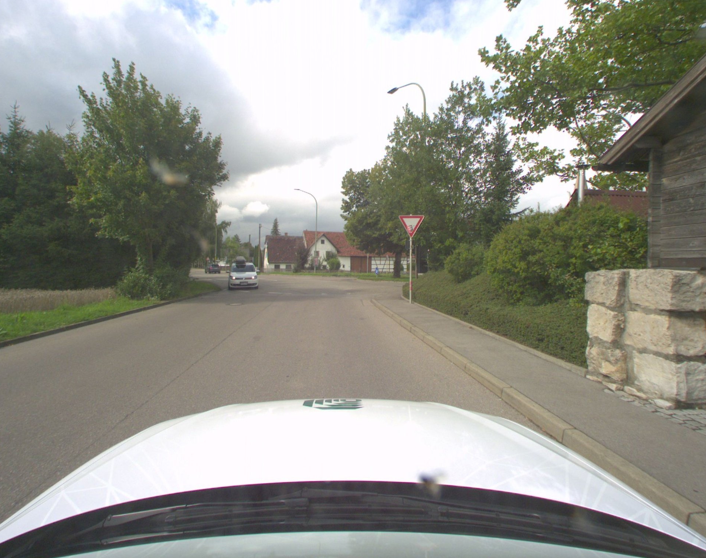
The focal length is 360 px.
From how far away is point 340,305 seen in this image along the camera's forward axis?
13094 mm

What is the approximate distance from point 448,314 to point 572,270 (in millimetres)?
3644

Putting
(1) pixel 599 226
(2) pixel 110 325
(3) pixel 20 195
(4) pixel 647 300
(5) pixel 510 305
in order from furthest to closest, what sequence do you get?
(3) pixel 20 195, (2) pixel 110 325, (5) pixel 510 305, (1) pixel 599 226, (4) pixel 647 300

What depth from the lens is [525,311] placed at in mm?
6388

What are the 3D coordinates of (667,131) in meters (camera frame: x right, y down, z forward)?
(3.38, -1.59, 4.08)

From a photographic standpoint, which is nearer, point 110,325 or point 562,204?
point 562,204

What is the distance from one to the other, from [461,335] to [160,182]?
12245mm

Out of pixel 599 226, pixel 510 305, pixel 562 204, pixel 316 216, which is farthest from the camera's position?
pixel 316 216

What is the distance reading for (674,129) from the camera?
13.0 ft

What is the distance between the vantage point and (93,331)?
792 cm

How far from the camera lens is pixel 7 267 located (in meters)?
16.3

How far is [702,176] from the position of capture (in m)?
4.26

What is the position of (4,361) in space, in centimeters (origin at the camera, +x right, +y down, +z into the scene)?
(-565, 131, 546)

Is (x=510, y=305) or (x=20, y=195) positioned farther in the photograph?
(x=20, y=195)

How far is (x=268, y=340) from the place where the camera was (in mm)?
7211

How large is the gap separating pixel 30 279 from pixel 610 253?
22.2 m

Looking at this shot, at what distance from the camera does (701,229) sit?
4.24 m

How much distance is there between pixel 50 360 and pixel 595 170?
838 centimetres

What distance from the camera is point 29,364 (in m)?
5.31

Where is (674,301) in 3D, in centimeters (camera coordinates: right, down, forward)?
(312, 21, 377)

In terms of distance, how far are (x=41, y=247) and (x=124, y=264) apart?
3.64 metres

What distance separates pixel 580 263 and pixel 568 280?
0.57 metres
